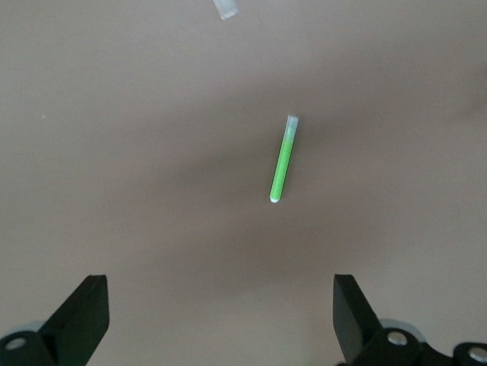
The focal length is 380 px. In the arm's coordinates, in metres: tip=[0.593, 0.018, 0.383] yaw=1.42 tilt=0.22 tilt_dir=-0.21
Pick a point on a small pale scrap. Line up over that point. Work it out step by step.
Small pale scrap: at (224, 1)
Going straight down, the gripper lands at: (241, 98)
Offset right in the picture ~ -0.020 m
Offset up in the picture ~ 0.129 m
Picture right, in the arm's axes = (cos(yaw), sin(yaw)) = (cos(1.42), sin(1.42)) = (0.150, 0.989)
Picture up, in the arm's axes = (-sin(yaw), cos(yaw)) = (-0.989, 0.150)
Move = offset right * picture right + offset up * picture up = -0.020 * (0.150, 0.989) + 0.129 * (-0.989, 0.150) = (-0.131, 0.000) m
Target = tip + move = (0.593, 0.018) + (-0.131, 0.000) = (0.462, 0.018) m
Distance to move = sqrt((-0.131)**2 + 0.000**2) = 0.131 m
Lined up already (within 0.02 m)? 0.131 >= 0.02, so no
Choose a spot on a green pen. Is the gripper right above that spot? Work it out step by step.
Green pen: at (292, 122)
Going straight down, the gripper lands at: (241, 98)
Offset right in the picture ~ 0.071 m
Offset up in the picture ~ -0.035 m
Picture right, in the arm's axes = (cos(yaw), sin(yaw)) = (cos(1.42), sin(1.42)) = (0.150, 0.989)
Picture up, in the arm's axes = (-sin(yaw), cos(yaw)) = (-0.989, 0.150)
Move = offset right * picture right + offset up * picture up = 0.071 * (0.150, 0.989) + (-0.035) * (-0.989, 0.150) = (0.045, 0.065) m
Target = tip + move = (0.593, 0.018) + (0.045, 0.065) = (0.638, 0.083) m
Distance to move = sqrt(0.045**2 + 0.065**2) = 0.079 m
Lined up (within 0.02 m)? 0.079 >= 0.02, so no
